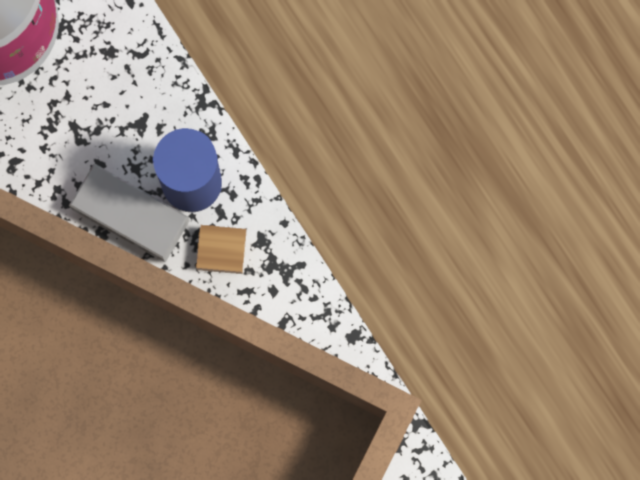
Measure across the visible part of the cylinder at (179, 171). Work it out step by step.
Physical size ≈ 2.9 cm
Opposite edges: (158, 177), (218, 162)
Apparent size = sqrt((218 - 158)^2 + (177 - 162)^2) = 62 px
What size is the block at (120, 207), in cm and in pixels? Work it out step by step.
Physical size ≈ 5.5 cm
Opposite edges: (81, 185), (177, 239)
Apparent size = sqrt((177 - 81)^2 + (239 - 185)^2) = 110 px
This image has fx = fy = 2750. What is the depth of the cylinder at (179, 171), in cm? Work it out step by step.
Distance from the camera = focal length * physical size / apparent size = 2750 * 2.9 / 62 = 128.6 cm
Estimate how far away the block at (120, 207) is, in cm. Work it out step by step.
Distance from the camera = focal length * physical size / apparent size = 2750 * 5.5 / 110 = 137.5 cm
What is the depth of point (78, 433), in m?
1.369
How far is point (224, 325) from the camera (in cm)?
130.3
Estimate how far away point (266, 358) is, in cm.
135.8
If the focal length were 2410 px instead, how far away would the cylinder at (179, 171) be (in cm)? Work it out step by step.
Distance from the camera = focal length * physical size / apparent size = 2410 * 2.9 / 62 = 112.7 cm
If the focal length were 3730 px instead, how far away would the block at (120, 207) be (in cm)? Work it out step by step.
Distance from the camera = focal length * physical size / apparent size = 3730 * 5.5 / 110 = 186.5 cm
